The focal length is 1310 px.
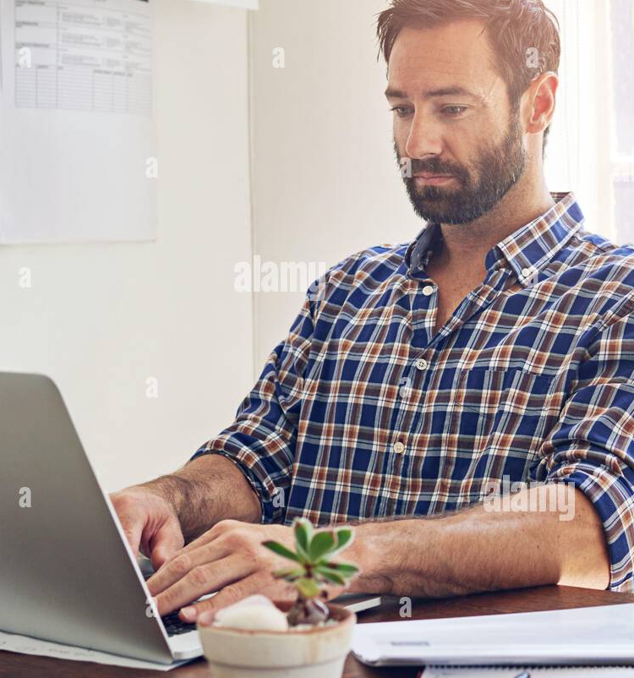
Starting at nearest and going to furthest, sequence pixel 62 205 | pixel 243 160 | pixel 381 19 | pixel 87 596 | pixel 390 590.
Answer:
pixel 87 596, pixel 390 590, pixel 381 19, pixel 62 205, pixel 243 160

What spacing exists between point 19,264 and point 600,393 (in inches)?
39.8

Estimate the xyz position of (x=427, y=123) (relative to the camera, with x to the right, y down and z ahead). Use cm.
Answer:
(13, -26, 160)

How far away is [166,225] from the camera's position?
223 cm

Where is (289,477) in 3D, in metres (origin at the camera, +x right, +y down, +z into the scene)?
(-0.03, 0.17, 1.61)

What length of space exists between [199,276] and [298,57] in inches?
17.3

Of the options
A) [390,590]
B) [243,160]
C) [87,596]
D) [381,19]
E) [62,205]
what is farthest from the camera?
[243,160]

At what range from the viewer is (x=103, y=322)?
2.13m

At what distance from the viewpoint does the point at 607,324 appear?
138cm

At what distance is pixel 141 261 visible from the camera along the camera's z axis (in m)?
2.19

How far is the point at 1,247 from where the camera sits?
196cm

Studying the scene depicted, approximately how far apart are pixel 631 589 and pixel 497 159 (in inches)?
21.6

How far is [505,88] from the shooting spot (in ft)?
5.30

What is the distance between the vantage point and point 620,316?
138 cm

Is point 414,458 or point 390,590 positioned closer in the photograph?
point 390,590

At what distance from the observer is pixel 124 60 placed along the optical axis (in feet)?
6.97

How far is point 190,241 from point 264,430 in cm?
74

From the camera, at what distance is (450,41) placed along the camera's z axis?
1587mm

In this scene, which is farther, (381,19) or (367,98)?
(367,98)

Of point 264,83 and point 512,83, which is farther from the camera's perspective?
point 264,83

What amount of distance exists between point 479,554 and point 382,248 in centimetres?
77

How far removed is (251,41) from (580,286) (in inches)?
45.6

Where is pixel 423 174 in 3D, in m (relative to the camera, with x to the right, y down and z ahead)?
(0.13, -0.20, 1.59)
